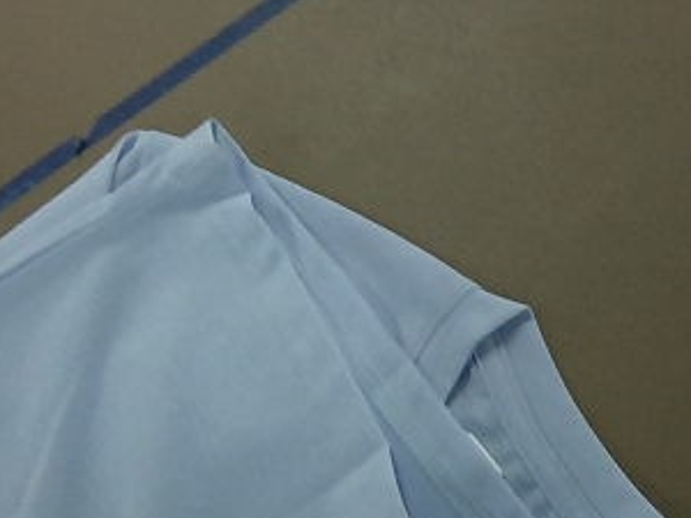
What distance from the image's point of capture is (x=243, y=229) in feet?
1.353

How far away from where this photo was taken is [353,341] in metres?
0.385

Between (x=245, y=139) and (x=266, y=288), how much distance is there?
0.066 metres

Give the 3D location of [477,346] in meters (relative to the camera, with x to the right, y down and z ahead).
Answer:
(0.047, 0.031, 0.372)

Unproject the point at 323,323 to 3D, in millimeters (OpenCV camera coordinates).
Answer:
(-8, 24, 390)

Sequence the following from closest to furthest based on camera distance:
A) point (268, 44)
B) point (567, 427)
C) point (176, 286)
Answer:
point (567, 427) < point (176, 286) < point (268, 44)

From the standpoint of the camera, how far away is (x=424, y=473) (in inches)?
14.20

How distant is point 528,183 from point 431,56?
2.73 inches

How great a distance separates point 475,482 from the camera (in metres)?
0.355

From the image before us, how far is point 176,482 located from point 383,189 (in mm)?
131

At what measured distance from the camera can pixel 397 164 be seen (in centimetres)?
40.8

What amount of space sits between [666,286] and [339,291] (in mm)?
117

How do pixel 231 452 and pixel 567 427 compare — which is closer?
pixel 567 427

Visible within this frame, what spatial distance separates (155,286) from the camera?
413 mm

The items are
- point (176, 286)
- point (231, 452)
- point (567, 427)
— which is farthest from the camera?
point (176, 286)

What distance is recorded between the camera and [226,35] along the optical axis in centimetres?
45.0

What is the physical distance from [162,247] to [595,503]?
0.189m

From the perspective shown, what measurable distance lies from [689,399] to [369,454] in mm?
110

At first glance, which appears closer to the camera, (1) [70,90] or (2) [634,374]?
(2) [634,374]

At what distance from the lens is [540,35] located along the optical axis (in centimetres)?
41.3

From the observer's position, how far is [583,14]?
0.411 meters

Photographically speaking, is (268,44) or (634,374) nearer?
(634,374)

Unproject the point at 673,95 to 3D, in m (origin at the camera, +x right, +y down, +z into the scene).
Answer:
(0.122, -0.061, 0.389)
